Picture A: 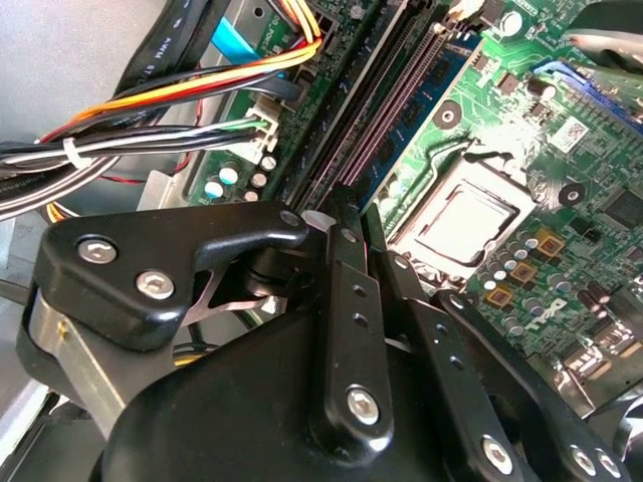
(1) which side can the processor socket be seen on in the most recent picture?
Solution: right
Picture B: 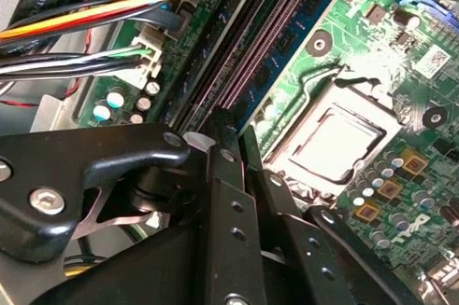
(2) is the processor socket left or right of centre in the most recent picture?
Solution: right
